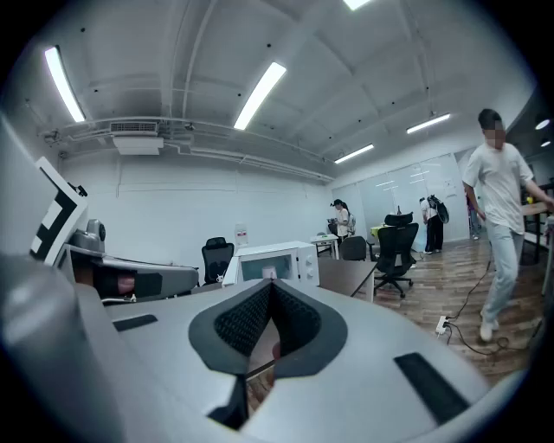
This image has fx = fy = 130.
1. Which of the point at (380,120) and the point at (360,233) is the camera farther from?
The point at (360,233)
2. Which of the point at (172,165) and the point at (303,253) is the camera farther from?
The point at (172,165)
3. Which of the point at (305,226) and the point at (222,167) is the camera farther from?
The point at (305,226)
